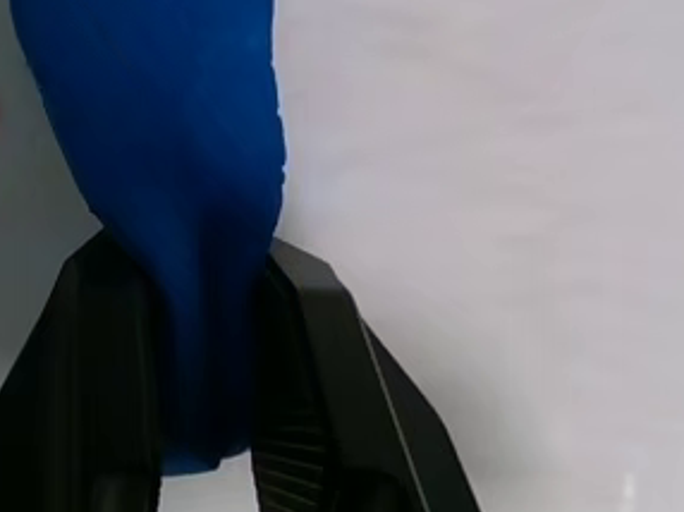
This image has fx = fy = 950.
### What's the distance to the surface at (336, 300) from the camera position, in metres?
0.115 metres

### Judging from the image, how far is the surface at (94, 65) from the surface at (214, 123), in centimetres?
1.6 centimetres

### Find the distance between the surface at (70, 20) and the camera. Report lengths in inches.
4.3 inches

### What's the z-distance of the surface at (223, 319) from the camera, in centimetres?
11.9 centimetres

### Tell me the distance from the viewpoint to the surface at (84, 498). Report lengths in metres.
0.080 metres

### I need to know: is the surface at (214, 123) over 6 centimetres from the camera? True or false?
true

